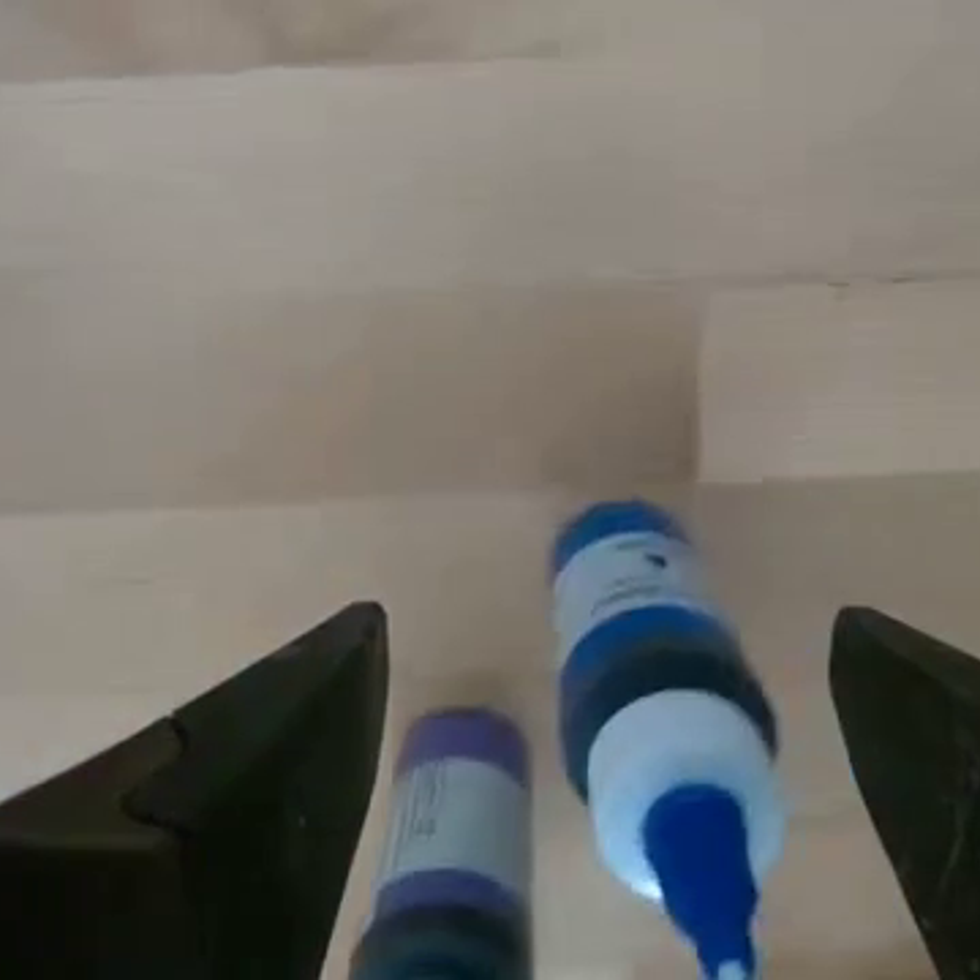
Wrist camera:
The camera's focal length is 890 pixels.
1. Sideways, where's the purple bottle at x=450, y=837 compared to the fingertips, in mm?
Left by 29 millimetres.
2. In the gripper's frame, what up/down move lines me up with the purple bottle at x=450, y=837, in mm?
Down by 70 millimetres.
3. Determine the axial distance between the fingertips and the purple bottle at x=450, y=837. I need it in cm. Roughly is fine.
Approximately 4 centimetres.
